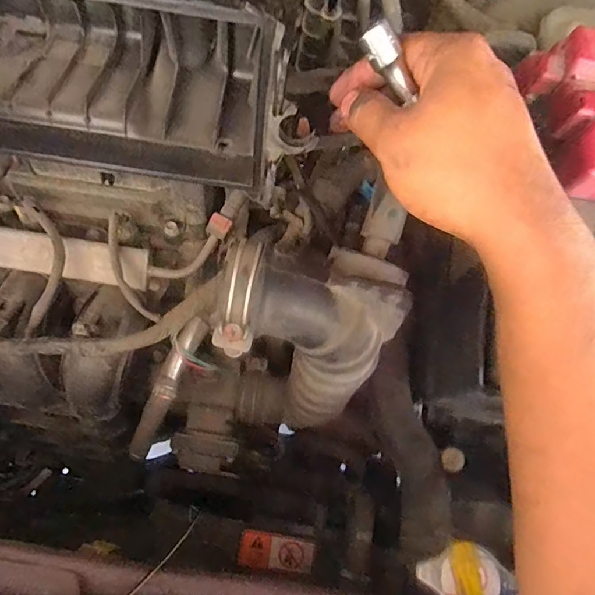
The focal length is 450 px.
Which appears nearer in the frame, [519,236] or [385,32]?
[519,236]

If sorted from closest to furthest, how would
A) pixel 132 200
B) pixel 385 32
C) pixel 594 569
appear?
pixel 594 569 < pixel 385 32 < pixel 132 200

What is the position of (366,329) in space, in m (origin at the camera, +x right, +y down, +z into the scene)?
(0.041, 0.020, 0.279)

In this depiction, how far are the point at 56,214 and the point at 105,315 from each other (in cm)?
11.7

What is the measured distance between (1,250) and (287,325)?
26.2cm

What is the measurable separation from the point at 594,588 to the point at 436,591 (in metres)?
0.105

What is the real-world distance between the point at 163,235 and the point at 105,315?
0.092 metres

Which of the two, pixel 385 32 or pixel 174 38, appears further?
pixel 174 38

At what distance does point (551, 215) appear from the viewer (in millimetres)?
203

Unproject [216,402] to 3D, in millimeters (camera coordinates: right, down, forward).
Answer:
(-82, 105, 436)

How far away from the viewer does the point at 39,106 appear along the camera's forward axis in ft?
1.130

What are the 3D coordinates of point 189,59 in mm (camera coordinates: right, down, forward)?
(-87, -186, 363)

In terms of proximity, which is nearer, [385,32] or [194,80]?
[385,32]

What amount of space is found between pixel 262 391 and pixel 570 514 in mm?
285

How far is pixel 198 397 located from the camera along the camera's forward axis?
434mm

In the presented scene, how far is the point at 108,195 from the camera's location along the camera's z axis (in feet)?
1.280

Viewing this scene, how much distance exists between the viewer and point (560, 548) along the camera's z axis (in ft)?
0.682

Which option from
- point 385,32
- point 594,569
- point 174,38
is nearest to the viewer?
point 594,569

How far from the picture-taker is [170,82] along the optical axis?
36.8 cm

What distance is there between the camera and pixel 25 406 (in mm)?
394

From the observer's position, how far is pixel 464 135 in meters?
0.214

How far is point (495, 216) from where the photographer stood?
0.213 meters

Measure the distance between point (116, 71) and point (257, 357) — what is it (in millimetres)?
277
